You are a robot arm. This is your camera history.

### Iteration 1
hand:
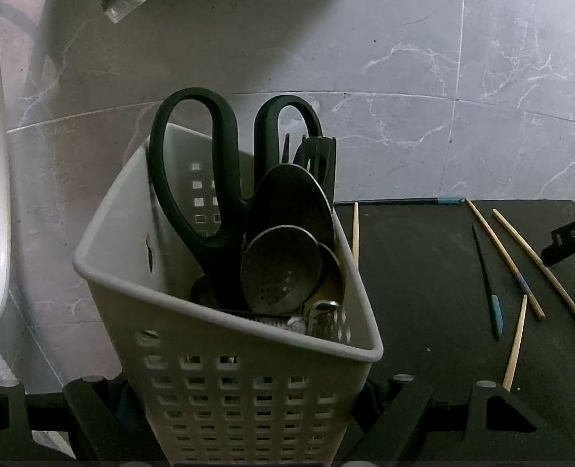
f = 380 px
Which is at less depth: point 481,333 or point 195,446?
point 195,446

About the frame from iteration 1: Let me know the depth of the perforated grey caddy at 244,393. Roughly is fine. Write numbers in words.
eleven centimetres


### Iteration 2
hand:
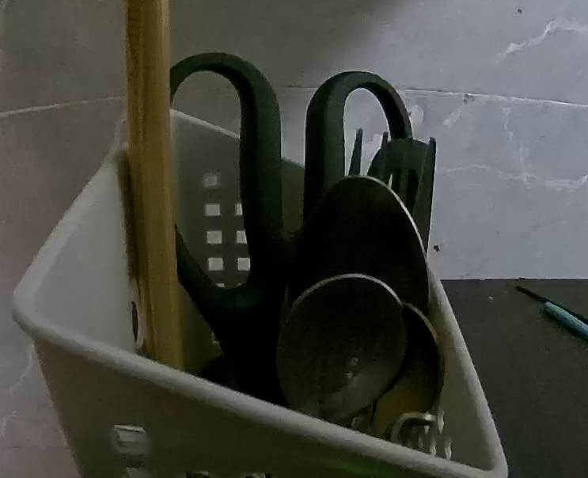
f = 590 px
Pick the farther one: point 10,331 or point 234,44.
point 10,331

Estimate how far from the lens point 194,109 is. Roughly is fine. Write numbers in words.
thirty-six centimetres

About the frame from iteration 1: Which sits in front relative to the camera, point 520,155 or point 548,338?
point 548,338

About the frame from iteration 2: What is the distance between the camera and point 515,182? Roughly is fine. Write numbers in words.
forty centimetres

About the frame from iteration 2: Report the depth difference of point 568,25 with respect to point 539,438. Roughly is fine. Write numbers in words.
seven centimetres

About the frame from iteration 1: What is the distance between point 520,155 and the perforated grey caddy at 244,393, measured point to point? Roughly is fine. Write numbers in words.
fifty-three centimetres

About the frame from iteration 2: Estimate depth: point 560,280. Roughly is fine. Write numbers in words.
forty-three centimetres

